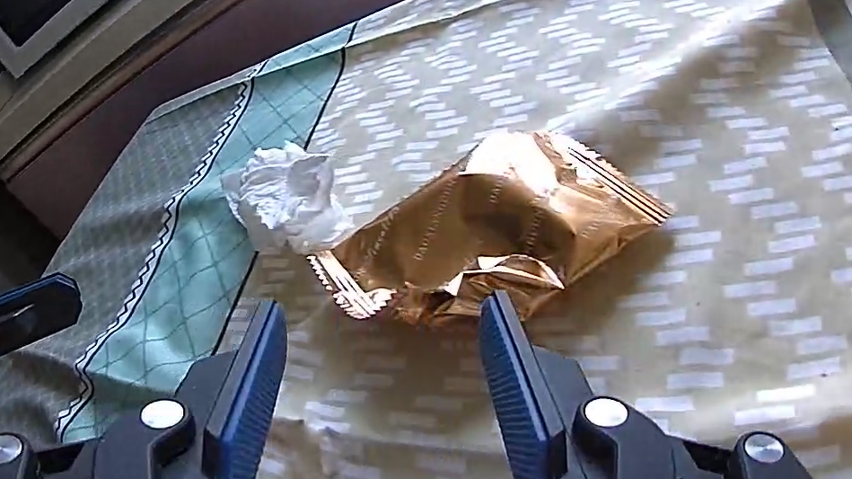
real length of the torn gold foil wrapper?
10.3 cm

